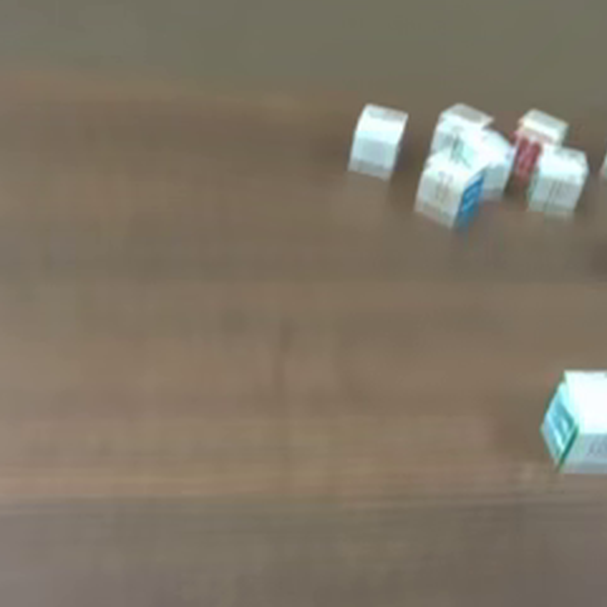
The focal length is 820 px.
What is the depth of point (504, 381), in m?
0.404
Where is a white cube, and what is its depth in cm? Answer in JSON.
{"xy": [379, 132], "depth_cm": 54.6}
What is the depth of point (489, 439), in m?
0.370
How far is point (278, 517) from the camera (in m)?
0.318
